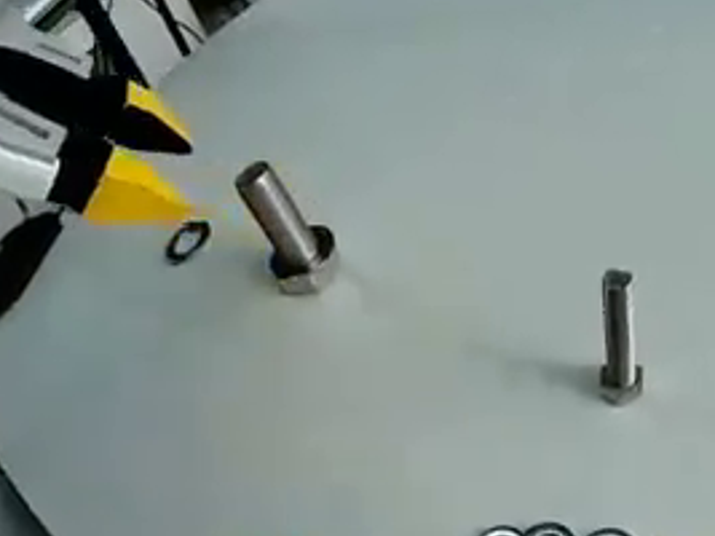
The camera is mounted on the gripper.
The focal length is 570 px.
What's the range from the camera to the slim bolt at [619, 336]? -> 16.1 centimeters.
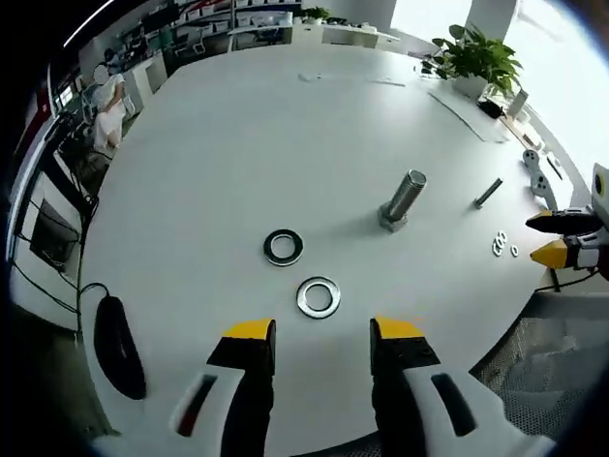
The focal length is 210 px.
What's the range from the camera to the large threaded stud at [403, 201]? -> 16.4 centimeters.
